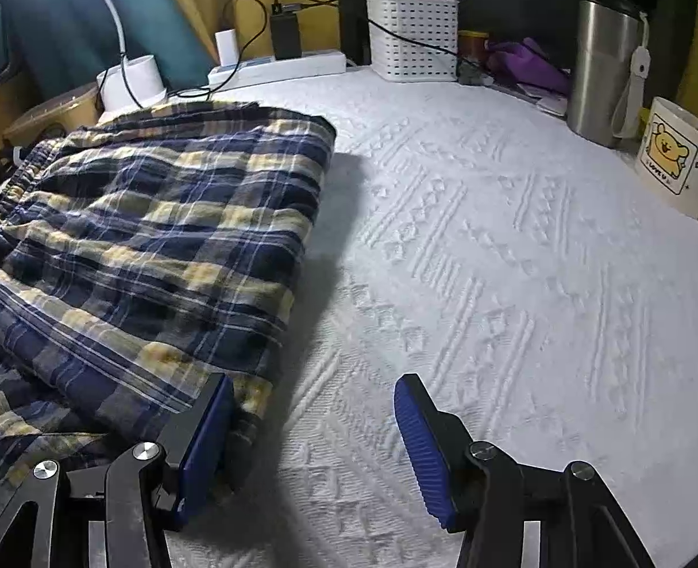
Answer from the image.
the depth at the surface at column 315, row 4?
374 millimetres
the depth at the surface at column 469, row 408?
131 millimetres
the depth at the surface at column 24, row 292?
131 millimetres
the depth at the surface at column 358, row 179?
238 millimetres
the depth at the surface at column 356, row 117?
313 millimetres
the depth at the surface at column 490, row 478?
67 millimetres
